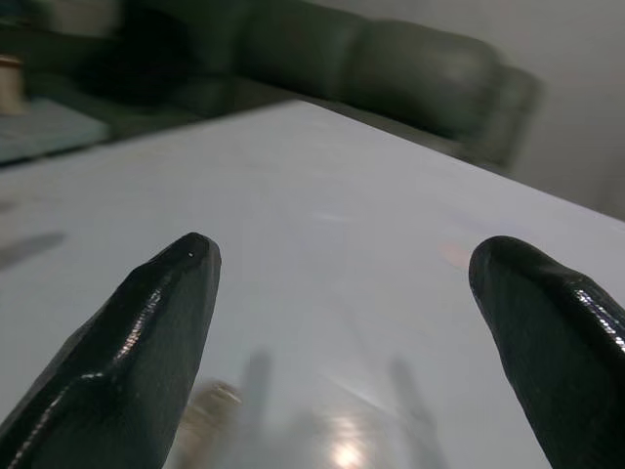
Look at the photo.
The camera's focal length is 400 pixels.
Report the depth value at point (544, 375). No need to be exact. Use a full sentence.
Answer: From the look of it, point (544, 375) is 0.07 m from the camera.
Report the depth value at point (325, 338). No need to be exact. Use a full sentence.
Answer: From the look of it, point (325, 338) is 0.26 m from the camera.
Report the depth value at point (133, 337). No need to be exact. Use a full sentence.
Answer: From the look of it, point (133, 337) is 0.06 m from the camera.
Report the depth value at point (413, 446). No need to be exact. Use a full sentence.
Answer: From the look of it, point (413, 446) is 0.21 m from the camera.
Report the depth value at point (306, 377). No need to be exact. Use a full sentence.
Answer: From the look of it, point (306, 377) is 0.23 m from the camera.
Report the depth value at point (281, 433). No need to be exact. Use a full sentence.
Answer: From the look of it, point (281, 433) is 0.20 m from the camera.
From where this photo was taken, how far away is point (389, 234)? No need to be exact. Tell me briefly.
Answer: Point (389, 234) is at a depth of 0.41 m.
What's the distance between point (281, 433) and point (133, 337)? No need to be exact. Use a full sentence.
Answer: Measured in 3D, the distance from point (281, 433) to point (133, 337) is 0.16 m.
